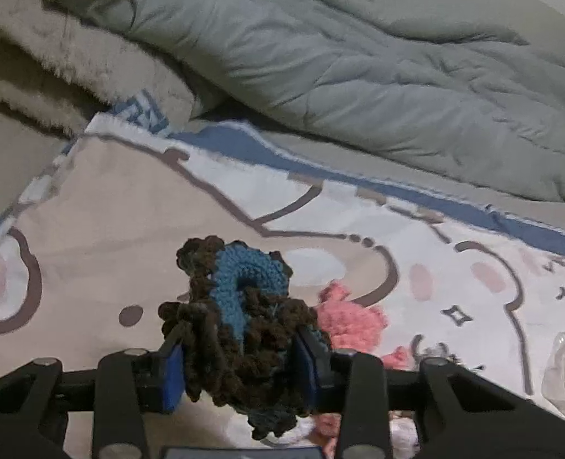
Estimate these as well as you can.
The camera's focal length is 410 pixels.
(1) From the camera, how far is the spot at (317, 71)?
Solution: 0.574 metres
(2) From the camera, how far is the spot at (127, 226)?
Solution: 0.346 metres
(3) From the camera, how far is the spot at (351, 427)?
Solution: 0.070 metres
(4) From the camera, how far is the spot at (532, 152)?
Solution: 0.666 metres
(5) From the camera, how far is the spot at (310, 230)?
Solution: 0.414 metres
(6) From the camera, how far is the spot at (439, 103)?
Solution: 0.640 metres
